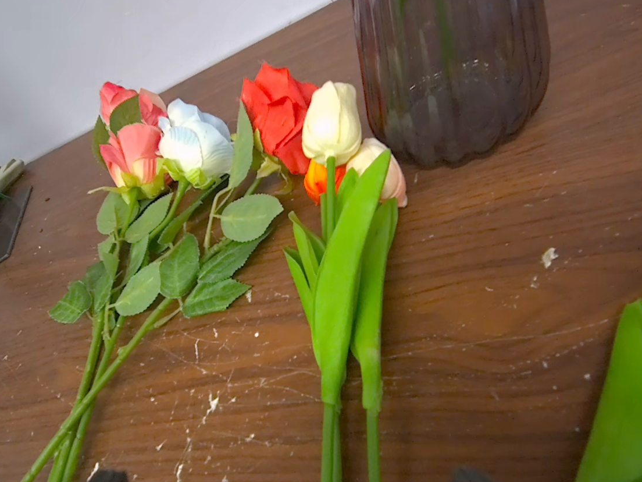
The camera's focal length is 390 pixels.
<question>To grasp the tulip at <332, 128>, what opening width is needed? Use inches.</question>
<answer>Around 1.3 inches, I'd say.</answer>
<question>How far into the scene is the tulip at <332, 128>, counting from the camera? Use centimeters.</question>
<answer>About 22.1 centimeters.</answer>
